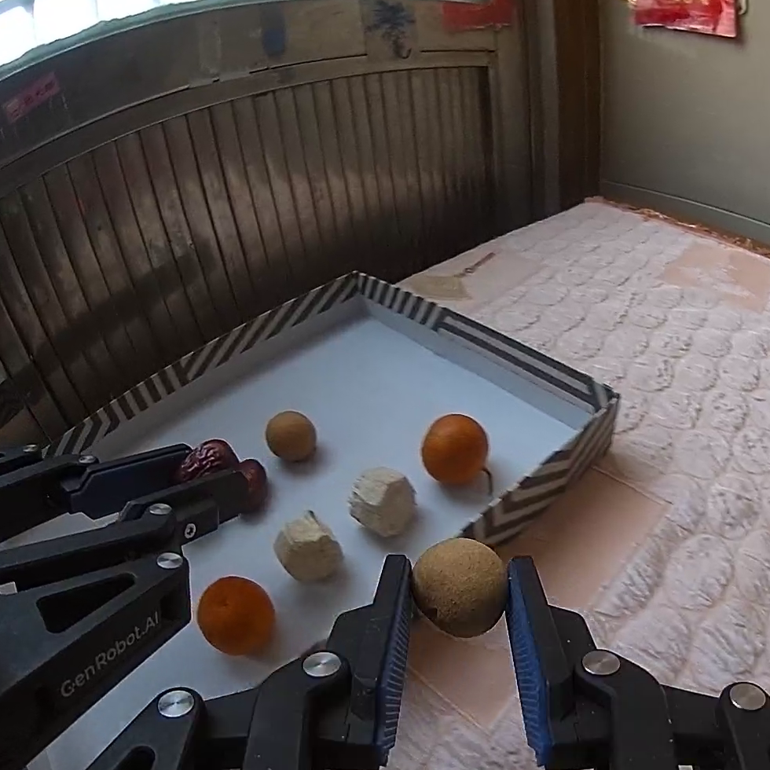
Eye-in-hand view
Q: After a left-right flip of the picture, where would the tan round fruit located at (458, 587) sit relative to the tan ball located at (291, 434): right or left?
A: Left
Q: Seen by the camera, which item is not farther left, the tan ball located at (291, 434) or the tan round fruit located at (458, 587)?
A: The tan round fruit
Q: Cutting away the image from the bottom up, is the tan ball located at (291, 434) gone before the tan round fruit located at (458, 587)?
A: No
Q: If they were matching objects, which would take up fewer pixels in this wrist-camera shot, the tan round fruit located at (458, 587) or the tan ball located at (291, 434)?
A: The tan ball
